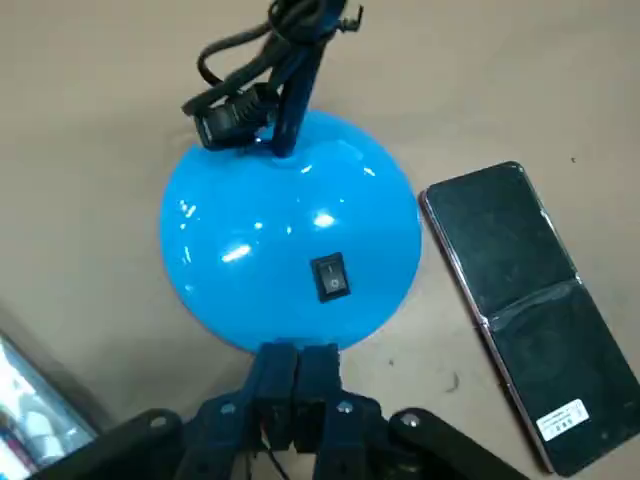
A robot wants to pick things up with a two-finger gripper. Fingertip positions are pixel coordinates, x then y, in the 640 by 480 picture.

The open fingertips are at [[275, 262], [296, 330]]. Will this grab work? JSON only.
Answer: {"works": false, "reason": "slips"}

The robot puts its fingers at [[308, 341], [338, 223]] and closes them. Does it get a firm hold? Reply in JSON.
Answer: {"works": false, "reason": "blocked"}

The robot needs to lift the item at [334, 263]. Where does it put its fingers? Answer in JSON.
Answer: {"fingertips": [[290, 295], [357, 270]]}

